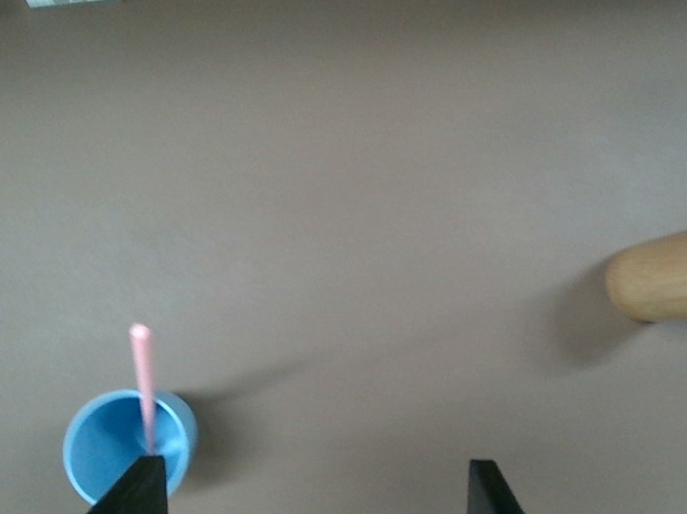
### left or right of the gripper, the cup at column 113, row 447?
Left

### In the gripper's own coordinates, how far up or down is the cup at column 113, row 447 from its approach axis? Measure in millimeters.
97 mm down

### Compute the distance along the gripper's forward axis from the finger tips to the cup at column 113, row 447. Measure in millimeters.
233 mm

